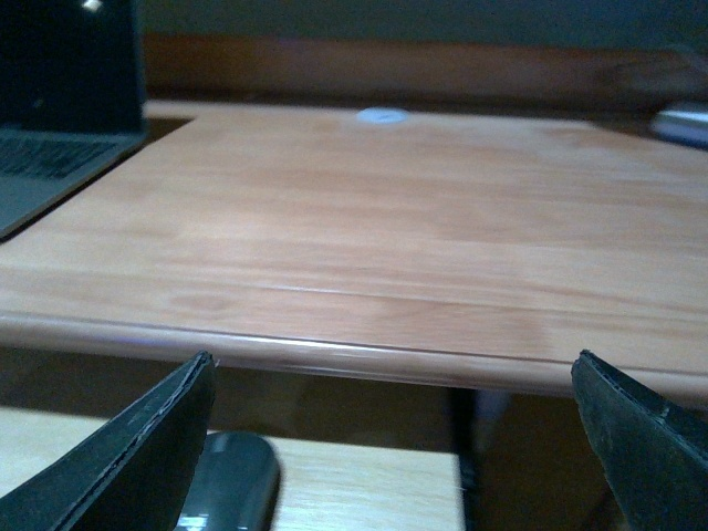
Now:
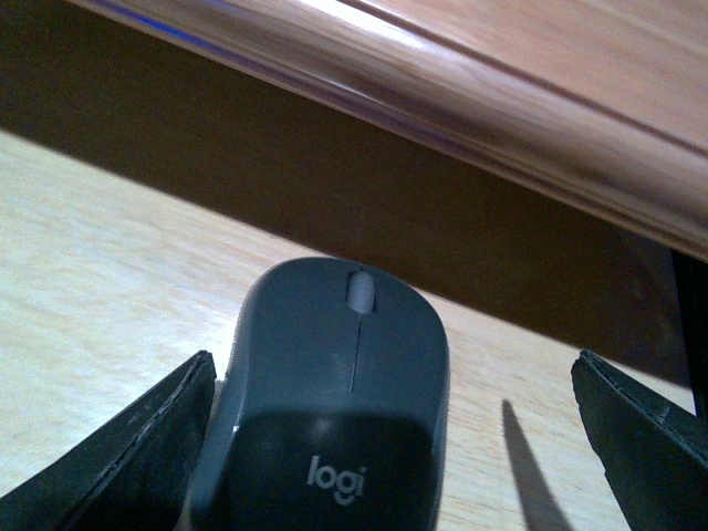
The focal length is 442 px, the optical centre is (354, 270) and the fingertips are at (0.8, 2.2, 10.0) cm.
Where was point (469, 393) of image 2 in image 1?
[306, 489]
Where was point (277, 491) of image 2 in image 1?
out of view
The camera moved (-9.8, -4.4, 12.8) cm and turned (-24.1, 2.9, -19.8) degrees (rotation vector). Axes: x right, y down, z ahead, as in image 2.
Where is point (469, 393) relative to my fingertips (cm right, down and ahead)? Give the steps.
In image 1: (306, 489)
Lens distortion: small
Without the rotation = (306, 489) rotated by (24.1, -2.9, 19.8) degrees = (254, 262)
Parallax in x = 254 - 469 = -215 px
Pixels from centre = 254 - 354 = -100 px
Depth = (focal length * move right - pixels from centre * move ahead) / parallax = (442 * (-9.8) - (-100) * 12.8) / (-215) = (-4331.6 - (-1280)) / (-215) = -3051.6 / (-215) = 14.2 cm
Right of the camera = (x - centre x) * depth / focal length = (469 - 354) * 14.2 / 442 = 3.7 cm
Down from the camera = (y - centre y) * depth / focal length = (393 - 270) * 14.2 / 442 = 4.0 cm
From the fingertips = (right, down, depth) - fingertips = (3.7, 4.0, 14.2) - (0.8, 2.2, 10.0) = (2.9, 1.8, 4.2) cm
Would the fingertips close on that exact spot? no
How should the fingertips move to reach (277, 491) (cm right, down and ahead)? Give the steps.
In image 1: out of view, so can't triangulate
Estimated depth ≈ 8.1 cm
Right of the camera = (x - centre x) * depth / focal length = (277 - 354) * 8.1 / 442 = -1.4 cm
Down from the camera = (y - centre y) * depth / focal length = (491 - 270) * 8.1 / 442 = 4.0 cm
From the fingertips = (right, down, depth) - fingertips = (-1.4, 4.0, 8.1) - (0.8, 2.2, 10.0) = (-2.2, 1.8, -1.9) cm
Would the fingertips close on that exact spot? maybe
